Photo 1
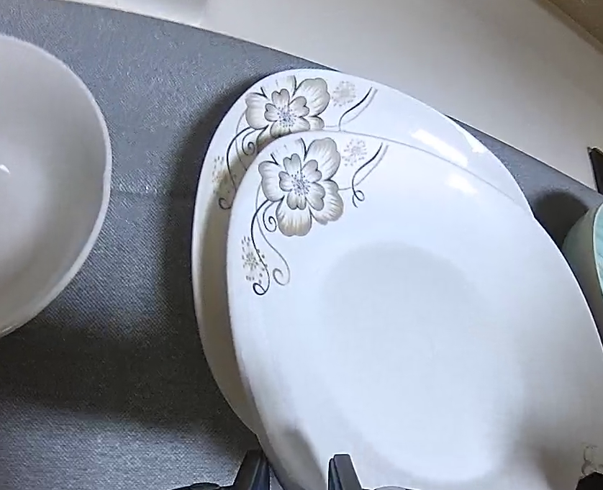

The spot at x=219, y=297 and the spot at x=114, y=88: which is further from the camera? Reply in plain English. It's the spot at x=114, y=88.
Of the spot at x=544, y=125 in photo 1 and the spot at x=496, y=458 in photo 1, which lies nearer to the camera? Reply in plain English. The spot at x=496, y=458 in photo 1, I think.
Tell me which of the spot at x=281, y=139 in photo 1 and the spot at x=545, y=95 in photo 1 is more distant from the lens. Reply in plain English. That's the spot at x=545, y=95 in photo 1.
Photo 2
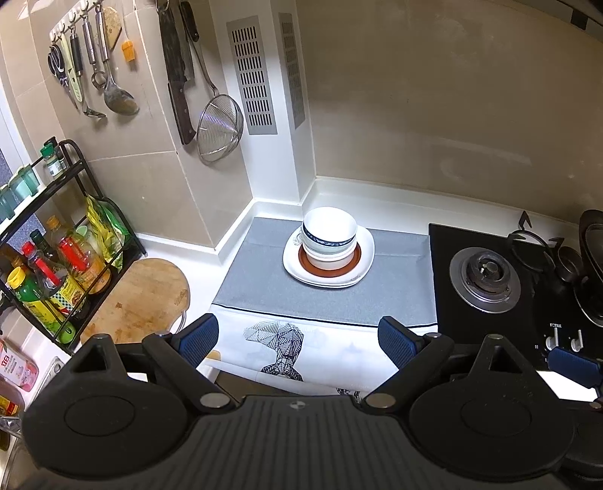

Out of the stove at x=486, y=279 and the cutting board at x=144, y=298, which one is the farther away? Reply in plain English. I think the cutting board.
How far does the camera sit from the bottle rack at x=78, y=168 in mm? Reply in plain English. 576 millimetres, roughly.
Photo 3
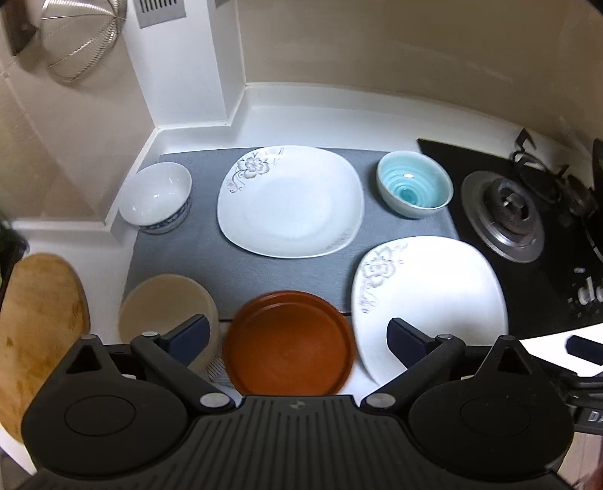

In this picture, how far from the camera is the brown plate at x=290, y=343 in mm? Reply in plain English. The depth is 310 millimetres.
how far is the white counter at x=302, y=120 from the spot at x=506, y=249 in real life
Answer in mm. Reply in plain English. About 452 millimetres, straight-line.
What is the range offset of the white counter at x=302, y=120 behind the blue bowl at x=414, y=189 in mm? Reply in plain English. The white counter at x=302, y=120 is farther by 91 millimetres.
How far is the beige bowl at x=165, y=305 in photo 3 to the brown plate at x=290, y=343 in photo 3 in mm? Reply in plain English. Just about 154 millimetres.
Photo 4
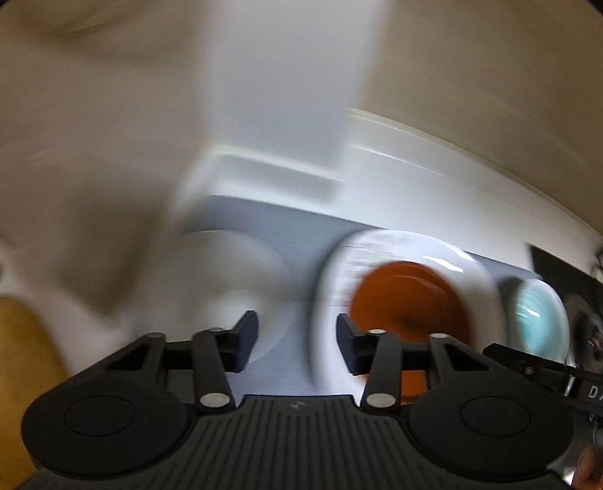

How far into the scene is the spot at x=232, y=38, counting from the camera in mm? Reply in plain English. Close to 192 millimetres.
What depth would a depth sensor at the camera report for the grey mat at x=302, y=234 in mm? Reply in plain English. 317 millimetres or so.
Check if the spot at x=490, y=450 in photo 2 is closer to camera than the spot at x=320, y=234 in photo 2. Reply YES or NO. YES
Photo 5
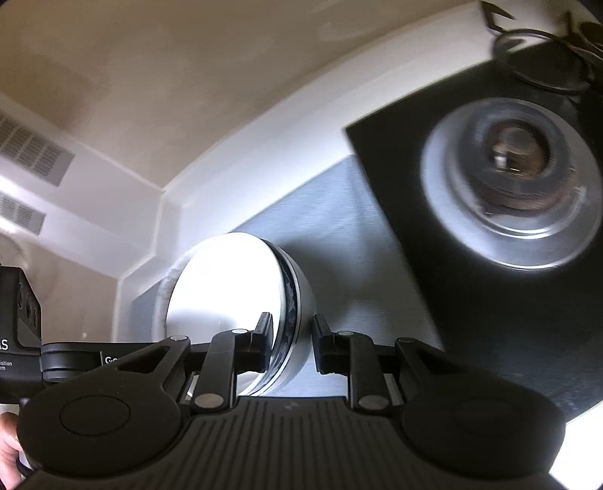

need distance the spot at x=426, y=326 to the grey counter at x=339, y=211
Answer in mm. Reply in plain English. Just about 155 millimetres.
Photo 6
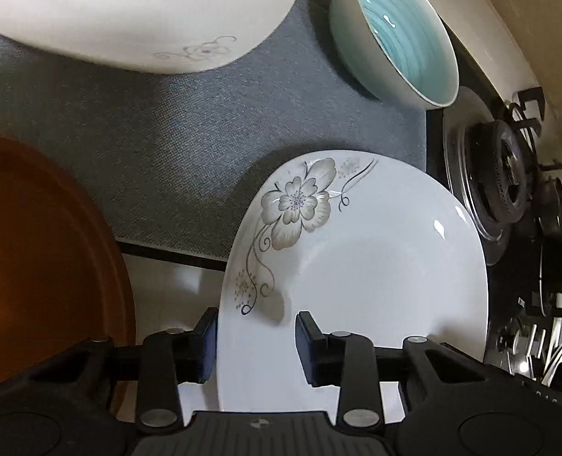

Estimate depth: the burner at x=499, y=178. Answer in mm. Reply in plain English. That's 296 millimetres.
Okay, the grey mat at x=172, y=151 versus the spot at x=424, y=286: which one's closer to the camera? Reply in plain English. The grey mat at x=172, y=151 is in front.
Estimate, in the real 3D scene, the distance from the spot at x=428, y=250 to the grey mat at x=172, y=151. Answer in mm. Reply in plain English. Roughly 173 millimetres in a straight line.
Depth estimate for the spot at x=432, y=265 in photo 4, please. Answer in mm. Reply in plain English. I'd say 309 millimetres.
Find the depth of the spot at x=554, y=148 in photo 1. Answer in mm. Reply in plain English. Close to 422 millimetres.
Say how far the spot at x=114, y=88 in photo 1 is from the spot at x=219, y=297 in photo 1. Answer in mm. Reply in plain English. I get 117 millimetres.
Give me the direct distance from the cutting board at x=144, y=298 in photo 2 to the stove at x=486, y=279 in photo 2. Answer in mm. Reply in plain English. I get 839 millimetres.
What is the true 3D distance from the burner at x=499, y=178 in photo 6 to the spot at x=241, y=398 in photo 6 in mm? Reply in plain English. I'd say 314 millimetres.
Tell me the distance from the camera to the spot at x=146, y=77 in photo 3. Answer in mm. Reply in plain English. Around 340 millimetres.
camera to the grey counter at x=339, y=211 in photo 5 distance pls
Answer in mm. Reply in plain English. About 304 millimetres from the camera.
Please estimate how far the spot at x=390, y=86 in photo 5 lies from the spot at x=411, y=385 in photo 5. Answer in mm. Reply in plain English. Somewhere around 396 millimetres.
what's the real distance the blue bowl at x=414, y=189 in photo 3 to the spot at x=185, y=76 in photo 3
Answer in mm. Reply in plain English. Looks like 416 millimetres.
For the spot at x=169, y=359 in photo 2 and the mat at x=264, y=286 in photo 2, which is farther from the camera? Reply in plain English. The mat at x=264, y=286 in photo 2, I'd say.
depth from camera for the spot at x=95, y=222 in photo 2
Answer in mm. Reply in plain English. It's 601 millimetres away.
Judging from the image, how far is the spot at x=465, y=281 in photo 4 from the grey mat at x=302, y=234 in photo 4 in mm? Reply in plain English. Close to 207 millimetres.
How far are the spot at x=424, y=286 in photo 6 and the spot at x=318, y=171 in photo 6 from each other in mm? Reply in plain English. Around 118 millimetres.
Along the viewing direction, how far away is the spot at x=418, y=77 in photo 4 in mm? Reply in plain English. 310 millimetres.
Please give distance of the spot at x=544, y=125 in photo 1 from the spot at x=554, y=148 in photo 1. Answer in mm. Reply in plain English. It's about 23 millimetres.
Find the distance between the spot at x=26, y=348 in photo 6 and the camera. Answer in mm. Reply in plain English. The spot at x=26, y=348 in photo 6 sits about 104 millimetres away.
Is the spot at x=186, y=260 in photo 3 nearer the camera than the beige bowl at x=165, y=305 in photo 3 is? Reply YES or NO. NO
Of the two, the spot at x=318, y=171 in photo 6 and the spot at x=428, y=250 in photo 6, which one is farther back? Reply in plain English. I think the spot at x=428, y=250 in photo 6.
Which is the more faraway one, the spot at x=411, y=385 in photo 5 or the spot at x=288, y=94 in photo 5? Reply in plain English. Probably the spot at x=288, y=94 in photo 5.
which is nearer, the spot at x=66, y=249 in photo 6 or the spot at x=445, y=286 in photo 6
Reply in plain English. The closer one is the spot at x=66, y=249 in photo 6.
